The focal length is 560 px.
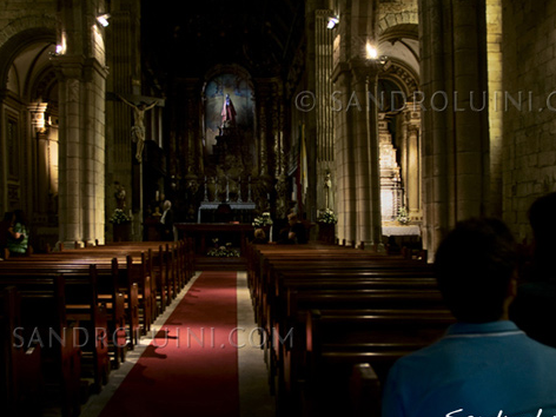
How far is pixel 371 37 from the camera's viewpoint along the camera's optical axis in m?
12.9

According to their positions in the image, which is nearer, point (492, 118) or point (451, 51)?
point (451, 51)

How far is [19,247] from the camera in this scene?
32.3 feet

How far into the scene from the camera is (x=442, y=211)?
8121 millimetres

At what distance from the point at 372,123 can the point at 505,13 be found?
3601mm

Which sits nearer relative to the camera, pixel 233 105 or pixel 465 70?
pixel 465 70

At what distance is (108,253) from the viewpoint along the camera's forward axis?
8.95m

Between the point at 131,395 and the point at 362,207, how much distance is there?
354 inches

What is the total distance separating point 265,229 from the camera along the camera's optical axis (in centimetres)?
1838

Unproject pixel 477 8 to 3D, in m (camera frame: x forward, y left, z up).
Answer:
(8.04, -2.87, 2.87)

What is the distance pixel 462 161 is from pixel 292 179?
18154 mm

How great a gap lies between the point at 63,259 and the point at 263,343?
9.83 ft

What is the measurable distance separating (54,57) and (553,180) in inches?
396

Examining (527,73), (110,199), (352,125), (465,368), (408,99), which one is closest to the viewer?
(465,368)

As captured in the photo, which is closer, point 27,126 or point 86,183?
point 86,183

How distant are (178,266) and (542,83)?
7.73 meters

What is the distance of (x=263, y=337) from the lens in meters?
6.39

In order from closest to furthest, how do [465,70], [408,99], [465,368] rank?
1. [465,368]
2. [465,70]
3. [408,99]

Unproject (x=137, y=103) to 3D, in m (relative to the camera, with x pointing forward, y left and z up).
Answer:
(18.14, 4.48, 3.36)

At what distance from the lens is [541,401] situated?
1.40m

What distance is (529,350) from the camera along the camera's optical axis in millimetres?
1408

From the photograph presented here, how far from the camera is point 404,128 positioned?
68.5 ft

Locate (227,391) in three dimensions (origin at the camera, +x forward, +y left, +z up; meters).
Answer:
(4.71, 0.42, -1.53)
